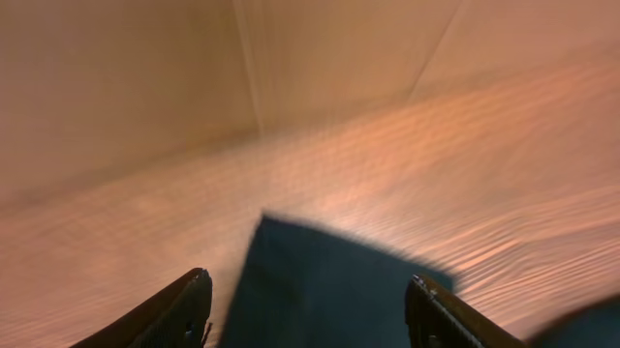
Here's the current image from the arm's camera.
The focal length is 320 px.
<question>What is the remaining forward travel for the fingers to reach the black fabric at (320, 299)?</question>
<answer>roughly 4 in</answer>
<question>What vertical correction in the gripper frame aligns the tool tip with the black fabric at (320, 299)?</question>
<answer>down by 4 in</answer>
